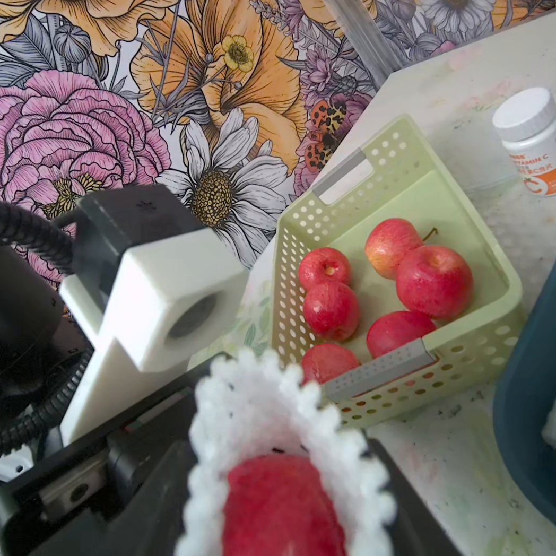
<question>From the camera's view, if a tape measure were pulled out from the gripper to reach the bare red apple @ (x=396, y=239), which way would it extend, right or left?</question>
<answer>Right</answer>
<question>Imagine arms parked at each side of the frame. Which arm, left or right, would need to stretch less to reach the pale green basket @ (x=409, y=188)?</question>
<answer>Right</answer>
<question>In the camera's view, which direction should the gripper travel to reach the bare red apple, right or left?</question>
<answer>Right</answer>
